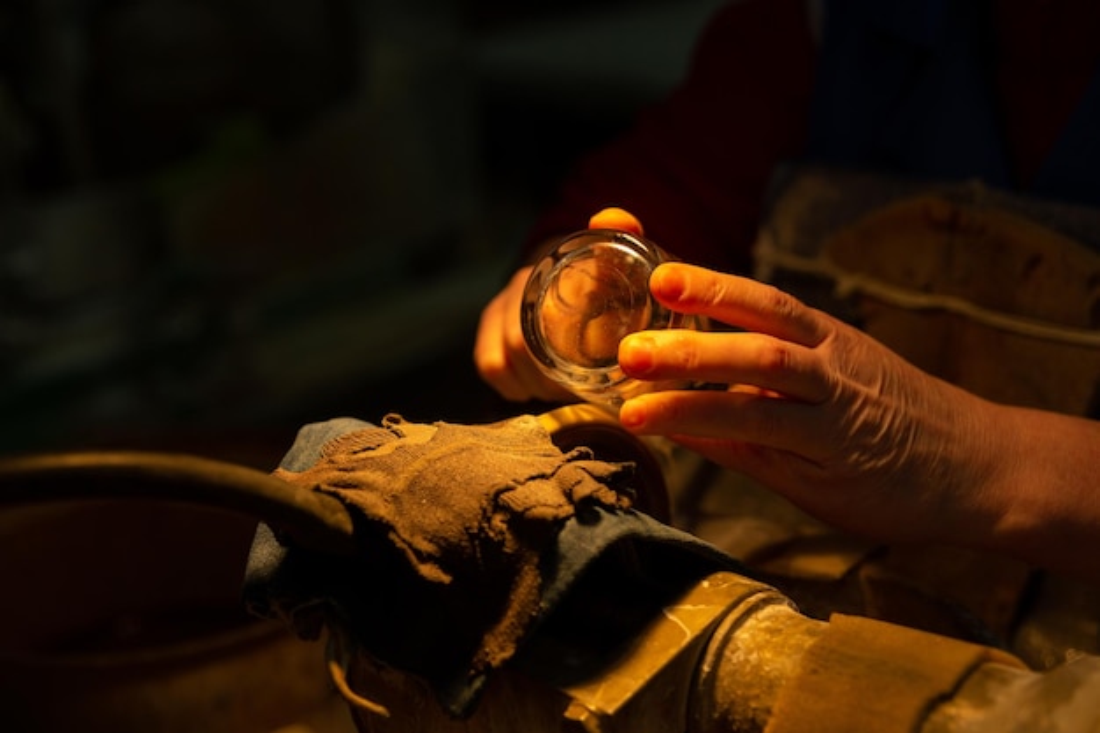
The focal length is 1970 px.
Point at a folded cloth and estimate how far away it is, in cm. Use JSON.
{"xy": [455, 542], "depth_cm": 75.1}
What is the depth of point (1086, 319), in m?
1.008
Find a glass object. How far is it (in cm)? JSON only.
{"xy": [594, 312], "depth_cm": 90.6}
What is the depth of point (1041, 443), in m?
0.936
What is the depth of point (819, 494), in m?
0.921
